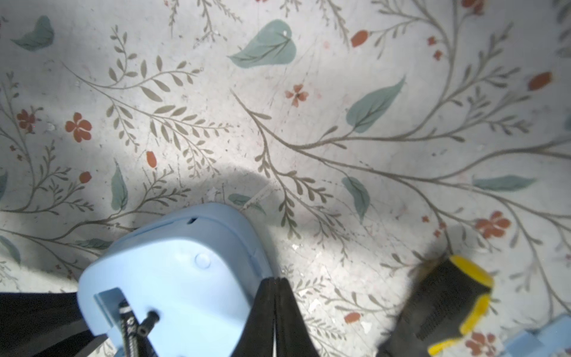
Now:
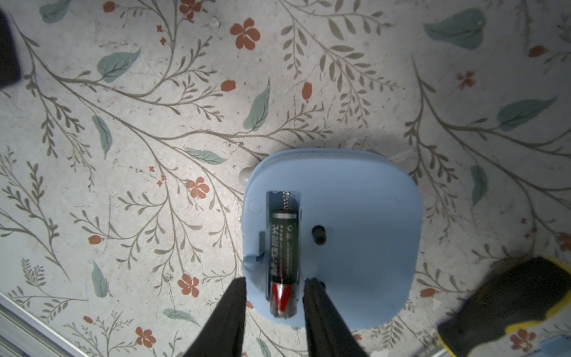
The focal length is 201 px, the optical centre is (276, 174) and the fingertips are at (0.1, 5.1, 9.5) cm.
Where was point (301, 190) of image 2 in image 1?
[122, 285]
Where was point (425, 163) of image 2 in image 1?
[292, 191]
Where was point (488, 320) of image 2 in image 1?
[410, 343]
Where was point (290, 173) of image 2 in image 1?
[110, 272]
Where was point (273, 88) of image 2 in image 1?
[122, 166]
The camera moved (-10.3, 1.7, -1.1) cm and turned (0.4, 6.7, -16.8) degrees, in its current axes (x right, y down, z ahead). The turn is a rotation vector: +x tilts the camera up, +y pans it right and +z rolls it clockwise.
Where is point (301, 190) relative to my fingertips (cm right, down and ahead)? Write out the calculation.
Match in image 1: (122, 285)
Lens distortion: small
With the camera's turn undone = (122, 285) rotated by (-0.4, -6.7, 16.8) degrees = (50, 241)
Disparity in x = 50 - 301 = -251 px
Pixels from centre = 50 - 276 = -226 px
Depth = (focal length · move right - pixels from centre · move ahead) / disparity = (201 · (-10.3) - (-226) · (-1.1)) / (-251) = (-2070.3 - 248.6) / (-251) = -2318.9 / (-251) = 9.2 cm
Right of the camera = (x - centre x) · depth / focal length = (301 - 276) · 9.2 / 201 = 1.1 cm
Down from the camera = (y - centre y) · depth / focal length = (190 - 174) · 9.2 / 201 = 0.7 cm
From the fingertips = (right, down, depth) - fingertips = (1.1, 0.7, 9.2) - (0.1, 5.1, 9.5) = (1.0, -4.4, -0.3) cm
Is that point where the fingertips would close? no
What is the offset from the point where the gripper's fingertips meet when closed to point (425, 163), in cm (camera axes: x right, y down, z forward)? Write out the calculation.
Match in image 1: (292, 191)
Lens distortion: small
With the camera's turn undone = (292, 191) rotated by (-0.4, -6.7, 16.8) degrees = (263, 193)
Disparity in x = 263 - 425 = -162 px
Pixels from centre = 263 - 276 = -13 px
Depth = (focal length · move right - pixels from centre · move ahead) / disparity = (201 · (-10.3) - (-13) · (-1.1)) / (-162) = (-2070.3 - 14.3) / (-162) = -2084.6 / (-162) = 12.9 cm
Right of the camera = (x - centre x) · depth / focal length = (425 - 276) · 12.9 / 201 = 9.6 cm
Down from the camera = (y - centre y) · depth / focal length = (163 - 174) · 12.9 / 201 = -0.7 cm
From the fingertips = (right, down, depth) - fingertips = (9.6, -0.7, 12.9) - (0.1, 5.1, 9.5) = (9.5, -5.8, 3.4) cm
Is that point where the fingertips would close? no
